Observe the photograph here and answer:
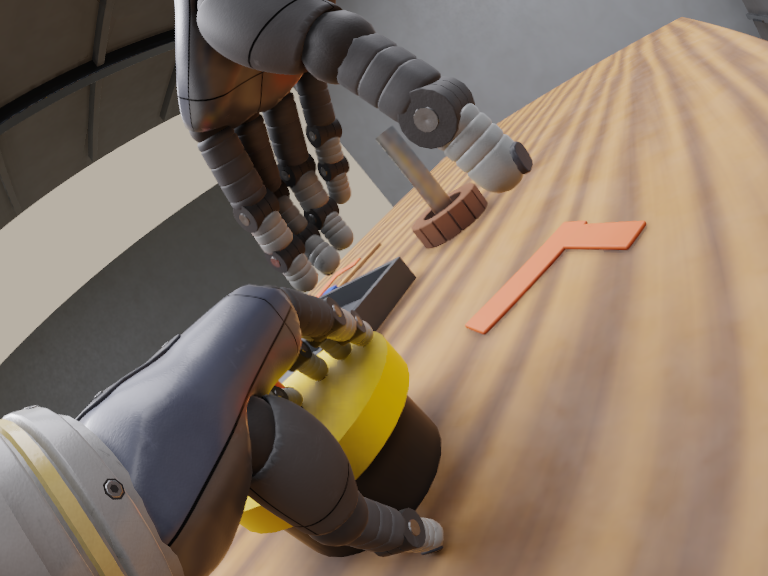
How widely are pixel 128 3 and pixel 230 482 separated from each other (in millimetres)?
3326

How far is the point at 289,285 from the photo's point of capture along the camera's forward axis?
325.78 inches

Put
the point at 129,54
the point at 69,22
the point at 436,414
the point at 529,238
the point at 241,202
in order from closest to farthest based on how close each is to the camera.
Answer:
the point at 241,202
the point at 436,414
the point at 529,238
the point at 69,22
the point at 129,54

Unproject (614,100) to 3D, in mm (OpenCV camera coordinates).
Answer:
(381, -310, 528)

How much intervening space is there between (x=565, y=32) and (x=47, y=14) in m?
3.801

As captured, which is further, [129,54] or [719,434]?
[129,54]

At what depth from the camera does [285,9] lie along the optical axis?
0.087 meters

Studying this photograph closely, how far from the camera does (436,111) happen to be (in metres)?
0.092

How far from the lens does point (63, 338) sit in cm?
521.2

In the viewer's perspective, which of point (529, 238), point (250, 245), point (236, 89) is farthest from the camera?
point (250, 245)

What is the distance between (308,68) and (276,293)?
0.244 ft

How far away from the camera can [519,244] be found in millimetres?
356

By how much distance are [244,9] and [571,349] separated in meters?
0.209

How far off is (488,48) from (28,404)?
8116 mm

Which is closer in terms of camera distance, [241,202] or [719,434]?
[719,434]

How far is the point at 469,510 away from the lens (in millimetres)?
155

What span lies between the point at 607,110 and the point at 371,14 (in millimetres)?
3752

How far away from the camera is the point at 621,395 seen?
147mm

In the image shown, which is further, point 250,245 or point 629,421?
point 250,245

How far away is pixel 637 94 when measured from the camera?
0.468m

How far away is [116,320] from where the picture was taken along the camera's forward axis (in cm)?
590.9

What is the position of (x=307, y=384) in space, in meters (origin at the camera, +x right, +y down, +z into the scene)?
(-0.046, 0.059, 0.233)

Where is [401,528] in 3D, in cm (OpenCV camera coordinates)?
(0.6, 8.6, 12.4)
